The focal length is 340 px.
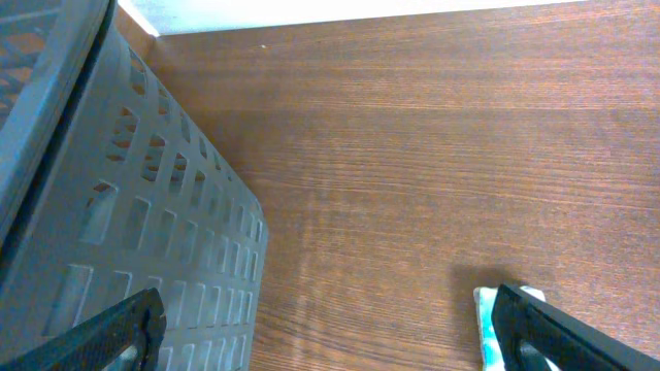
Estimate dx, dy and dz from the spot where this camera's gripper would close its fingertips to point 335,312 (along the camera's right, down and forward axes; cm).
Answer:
(0.5, 9.2, 23.7)

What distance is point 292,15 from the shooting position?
486 mm

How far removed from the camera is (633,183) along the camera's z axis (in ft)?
1.01

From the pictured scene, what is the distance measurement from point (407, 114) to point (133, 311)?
0.36m

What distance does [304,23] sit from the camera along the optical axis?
1.608 feet

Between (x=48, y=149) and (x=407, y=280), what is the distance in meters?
0.29

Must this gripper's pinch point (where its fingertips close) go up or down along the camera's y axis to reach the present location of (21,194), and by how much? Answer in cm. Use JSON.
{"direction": "up", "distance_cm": 3.1}

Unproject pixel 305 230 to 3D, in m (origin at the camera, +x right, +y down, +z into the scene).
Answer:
(-0.029, 0.049, 0.372)

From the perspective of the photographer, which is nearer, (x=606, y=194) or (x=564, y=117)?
(x=606, y=194)

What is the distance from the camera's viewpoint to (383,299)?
1.071 ft

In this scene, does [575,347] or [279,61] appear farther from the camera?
[279,61]

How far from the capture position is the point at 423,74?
407mm

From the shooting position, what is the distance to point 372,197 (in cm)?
36.6

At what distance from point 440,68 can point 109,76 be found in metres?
0.36

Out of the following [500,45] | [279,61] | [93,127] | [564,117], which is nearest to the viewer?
[93,127]

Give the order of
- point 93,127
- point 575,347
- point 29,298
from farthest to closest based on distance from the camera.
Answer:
1. point 93,127
2. point 29,298
3. point 575,347

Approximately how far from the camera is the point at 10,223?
0.10 metres

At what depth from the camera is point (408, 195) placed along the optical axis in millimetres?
357

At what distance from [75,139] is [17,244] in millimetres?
41

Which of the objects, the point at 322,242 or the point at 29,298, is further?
the point at 322,242

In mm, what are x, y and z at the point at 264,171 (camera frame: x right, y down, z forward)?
(-83, -18, 414)

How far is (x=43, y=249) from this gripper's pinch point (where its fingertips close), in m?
0.10

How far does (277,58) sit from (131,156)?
0.36 m

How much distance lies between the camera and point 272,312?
0.35 m

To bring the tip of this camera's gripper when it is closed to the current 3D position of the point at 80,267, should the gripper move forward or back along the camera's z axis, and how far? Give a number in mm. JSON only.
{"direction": "forward", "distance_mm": 33}

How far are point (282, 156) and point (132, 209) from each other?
0.26 metres

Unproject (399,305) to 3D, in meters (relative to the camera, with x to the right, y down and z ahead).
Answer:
(0.065, 0.114, 0.321)
